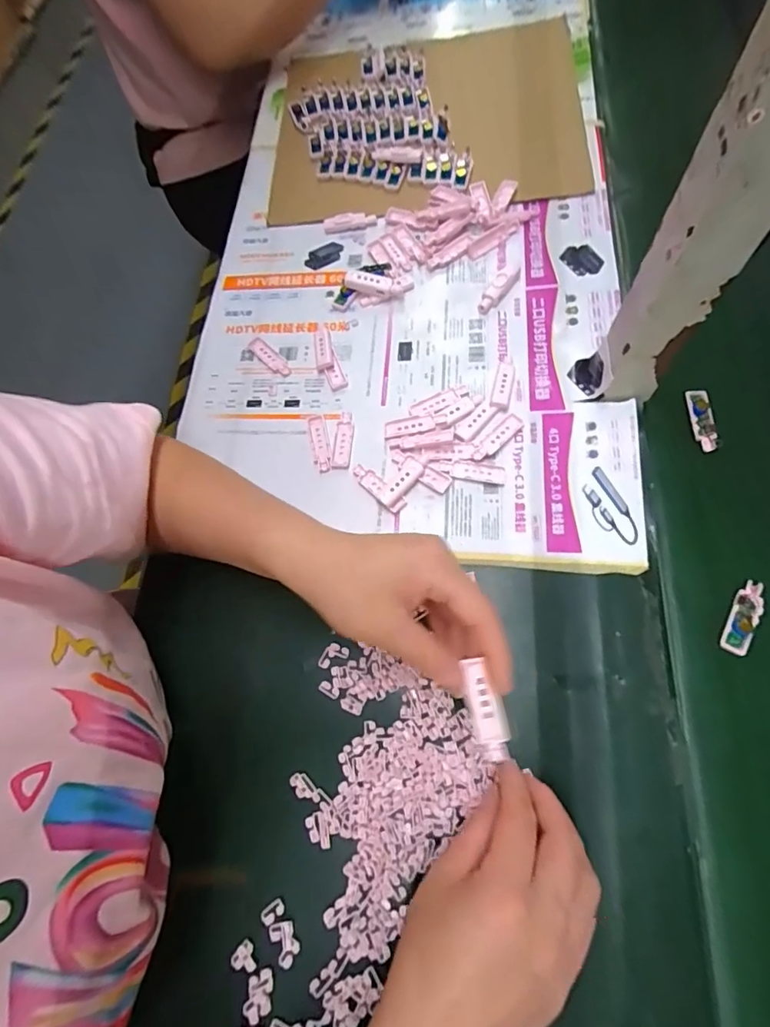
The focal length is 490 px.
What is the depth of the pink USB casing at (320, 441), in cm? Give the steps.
Edges: (314, 415), (326, 472)
Actual size ≈ 5.1 cm
Apparent size = √((326 − 314)² + (472 − 415)²) = 58 px
Depth = focal length × actual size ÷ apparent size = 490 × 5.1 ÷ 58 = 43.1 cm
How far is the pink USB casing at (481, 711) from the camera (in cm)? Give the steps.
Edges: (473, 658), (499, 763)
Actual size ≈ 5.9 cm
Apparent size = √((499 − 473)² + (763 − 658)²) = 108 px
Depth = focal length × actual size ÷ apparent size = 490 × 5.9 ÷ 108 = 26.8 cm
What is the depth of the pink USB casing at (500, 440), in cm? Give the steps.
Edges: (475, 461), (519, 417)
Actual size ≈ 5.0 cm
Apparent size = √((519 − 475)² + (461 − 417)²) = 62 px
Depth = focal length × actual size ÷ apparent size = 490 × 5.0 ÷ 62 = 39.5 cm
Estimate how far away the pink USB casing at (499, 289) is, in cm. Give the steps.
Edges: (515, 269), (479, 313)
Actual size ≈ 5.3 cm
Apparent size = √((515 − 479)² + (313 − 269)²) = 57 px
Depth = focal length × actual size ÷ apparent size = 490 × 5.3 ÷ 57 = 45.6 cm
